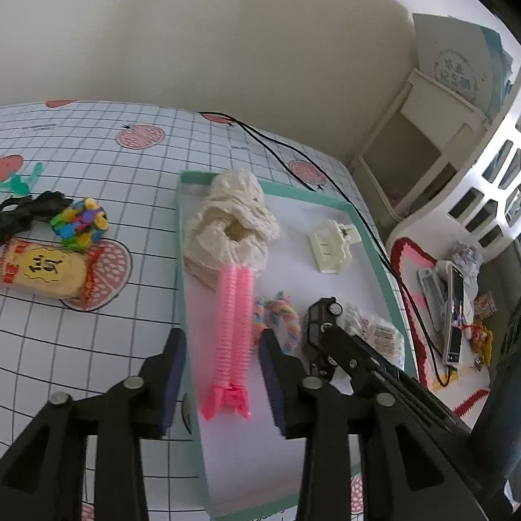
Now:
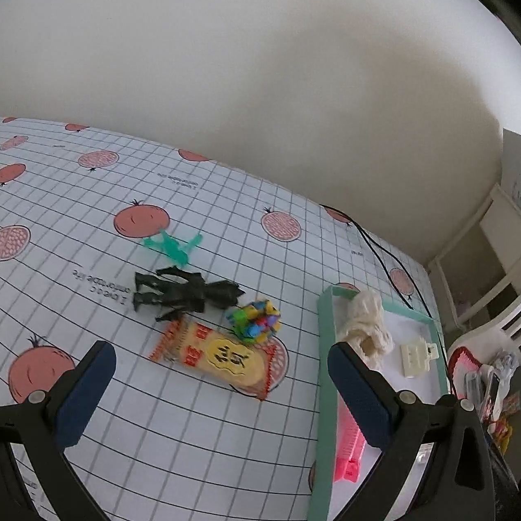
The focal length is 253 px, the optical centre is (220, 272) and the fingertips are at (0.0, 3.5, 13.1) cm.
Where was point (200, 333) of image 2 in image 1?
[19, 248]
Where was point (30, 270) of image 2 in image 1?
out of view
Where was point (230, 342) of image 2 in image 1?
[46, 250]
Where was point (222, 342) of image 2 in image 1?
[38, 252]
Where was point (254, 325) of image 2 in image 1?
[67, 226]
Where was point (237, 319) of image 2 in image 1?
[52, 224]
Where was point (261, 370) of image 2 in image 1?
[82, 274]
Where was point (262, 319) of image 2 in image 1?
[78, 217]
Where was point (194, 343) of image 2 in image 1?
[13, 259]
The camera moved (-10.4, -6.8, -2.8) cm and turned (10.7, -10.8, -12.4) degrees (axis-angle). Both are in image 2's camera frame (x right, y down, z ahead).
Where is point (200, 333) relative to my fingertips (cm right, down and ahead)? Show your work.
Match in image 1: (19, 248)
Lens distortion: too large to triangulate
Depth by eye ≈ 20.6 cm
Right of the camera = (x − centre x) × depth ÷ focal length = (200 − 220) × 20.6 ÷ 253 = -1.6 cm
Down from the camera = (y − centre y) × depth ÷ focal length = (333 − 272) × 20.6 ÷ 253 = 5.0 cm
From the fingertips = (right, down, depth) − fingertips = (-1.6, 5.0, 20.6) − (0.0, 3.5, 13.1) = (-1.6, 1.5, 7.5) cm
Is that point where the fingertips would close? no
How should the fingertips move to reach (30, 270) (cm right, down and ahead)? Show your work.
Match in image 1: out of view, so can't triangulate
Depth by eye ≈ 21.7 cm
Right of the camera ≈ -20.6 cm
Down from the camera ≈ -0.2 cm
From the fingertips = (right, down, depth) − fingertips = (-20.6, -0.2, 21.7) − (0.0, 3.5, 13.1) = (-20.6, -3.7, 8.6) cm
Is that point where the fingertips would close? no
